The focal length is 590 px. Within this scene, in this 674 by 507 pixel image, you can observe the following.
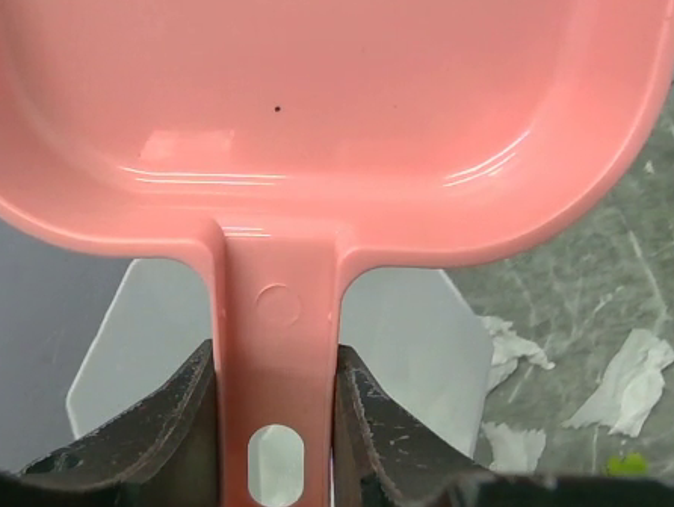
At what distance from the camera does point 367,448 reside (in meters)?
0.08

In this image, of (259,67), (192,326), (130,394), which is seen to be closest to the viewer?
(259,67)

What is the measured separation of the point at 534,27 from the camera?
12.7cm

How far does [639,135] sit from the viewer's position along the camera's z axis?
11.3 centimetres

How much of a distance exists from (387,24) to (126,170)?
0.07m

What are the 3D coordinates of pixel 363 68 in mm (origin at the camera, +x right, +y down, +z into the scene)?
(6, -40, 132)

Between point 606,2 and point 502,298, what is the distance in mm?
517

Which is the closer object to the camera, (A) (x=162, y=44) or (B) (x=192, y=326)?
(A) (x=162, y=44)

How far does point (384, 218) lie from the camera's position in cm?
12.9

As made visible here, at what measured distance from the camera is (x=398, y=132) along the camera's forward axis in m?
0.14

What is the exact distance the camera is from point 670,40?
109 mm

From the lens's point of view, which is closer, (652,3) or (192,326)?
(652,3)

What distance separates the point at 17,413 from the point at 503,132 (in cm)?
37.3

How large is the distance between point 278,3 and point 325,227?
49mm

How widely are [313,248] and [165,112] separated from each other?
0.155 ft

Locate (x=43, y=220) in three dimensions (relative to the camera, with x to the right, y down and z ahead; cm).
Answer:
(-5.9, -0.7, 11.5)

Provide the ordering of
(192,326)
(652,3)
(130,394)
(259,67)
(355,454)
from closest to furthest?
(355,454) < (652,3) < (259,67) < (130,394) < (192,326)

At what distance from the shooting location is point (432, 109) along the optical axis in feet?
0.44

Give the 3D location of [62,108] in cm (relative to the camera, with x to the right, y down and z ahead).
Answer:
(-6.3, -3.3, 13.3)

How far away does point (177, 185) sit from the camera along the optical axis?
137mm

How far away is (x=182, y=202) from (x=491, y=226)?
68 millimetres

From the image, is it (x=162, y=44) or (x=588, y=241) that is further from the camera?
(x=588, y=241)

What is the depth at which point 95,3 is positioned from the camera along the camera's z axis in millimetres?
127
